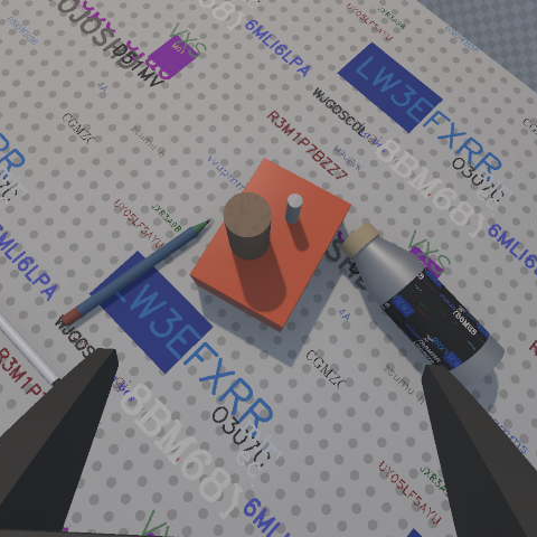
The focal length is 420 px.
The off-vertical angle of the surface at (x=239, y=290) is 90°.
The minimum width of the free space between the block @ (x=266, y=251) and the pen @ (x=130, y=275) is 18 millimeters.
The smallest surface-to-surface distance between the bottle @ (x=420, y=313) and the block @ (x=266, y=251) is 8 millimeters.
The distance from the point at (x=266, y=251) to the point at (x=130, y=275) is 110 millimeters.
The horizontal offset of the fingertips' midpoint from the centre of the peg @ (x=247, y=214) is 93 millimeters.
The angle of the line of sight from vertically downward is 14°.
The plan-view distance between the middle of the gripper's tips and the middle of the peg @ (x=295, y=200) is 113 millimeters.
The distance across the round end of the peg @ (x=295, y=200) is 10 millimeters.
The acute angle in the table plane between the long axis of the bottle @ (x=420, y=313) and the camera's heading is 45°.
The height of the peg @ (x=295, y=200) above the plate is 31 millimeters.
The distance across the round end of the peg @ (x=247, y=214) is 30 millimeters.
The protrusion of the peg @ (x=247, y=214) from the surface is 52 millimeters.
